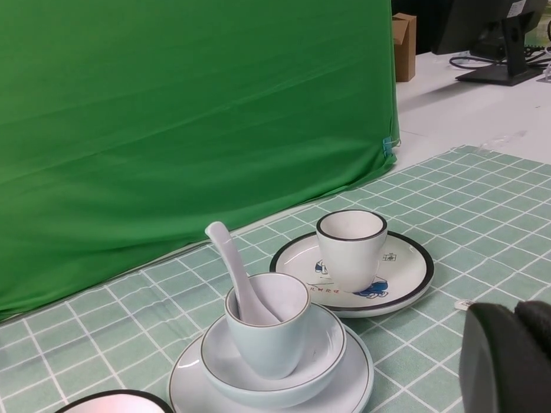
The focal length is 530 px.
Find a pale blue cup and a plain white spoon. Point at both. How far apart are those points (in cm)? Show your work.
Pale blue cup: at (269, 344), depth ≈ 43.6 cm
Plain white spoon: at (256, 314), depth ≈ 48.0 cm
Offset across the image ≈ 2.1 cm
Depth offset = 48.0 - 43.6 = 4.4 cm
Straight-line distance = √(offset across the image² + depth offset²) = √(2.1² + 4.4²) = 4.9 cm
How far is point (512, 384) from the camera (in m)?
0.09
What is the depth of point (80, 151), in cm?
62.2
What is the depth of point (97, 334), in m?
0.57
